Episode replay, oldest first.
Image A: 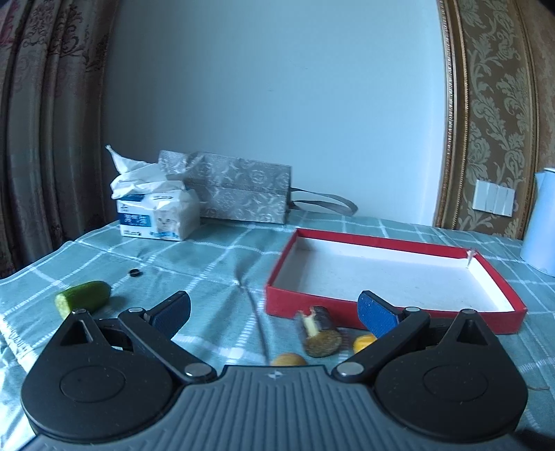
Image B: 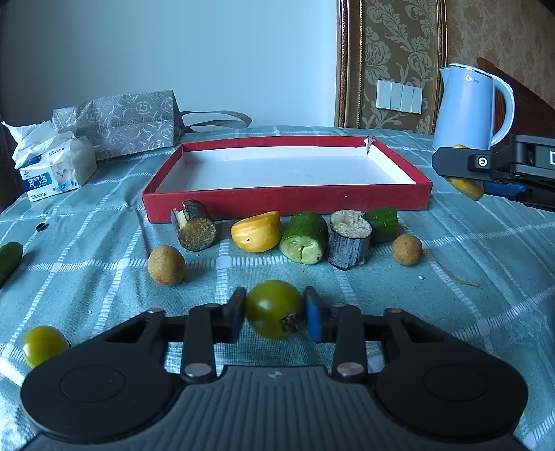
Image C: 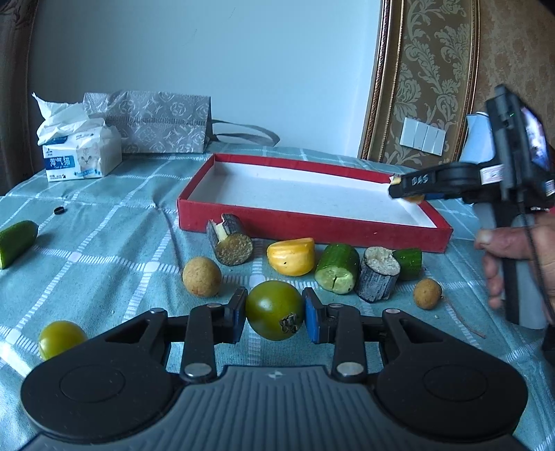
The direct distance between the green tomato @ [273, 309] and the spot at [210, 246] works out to 13.6 centimetres.
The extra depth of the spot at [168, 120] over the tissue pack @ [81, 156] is 13.2 centimetres.
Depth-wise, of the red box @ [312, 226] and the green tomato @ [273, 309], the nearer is the green tomato.
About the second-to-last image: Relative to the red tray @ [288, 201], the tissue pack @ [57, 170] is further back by 6.2 centimetres.
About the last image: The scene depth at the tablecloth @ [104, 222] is 24.9 centimetres.
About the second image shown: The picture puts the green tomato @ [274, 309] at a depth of 12.4 centimetres.
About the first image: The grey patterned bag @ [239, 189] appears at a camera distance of 51.7 centimetres.
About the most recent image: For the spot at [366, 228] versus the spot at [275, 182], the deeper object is the spot at [275, 182].
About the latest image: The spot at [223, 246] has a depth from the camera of 20.8 centimetres.
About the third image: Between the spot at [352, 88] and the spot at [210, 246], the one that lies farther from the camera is the spot at [352, 88].
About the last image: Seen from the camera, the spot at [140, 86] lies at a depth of 65.2 centimetres.
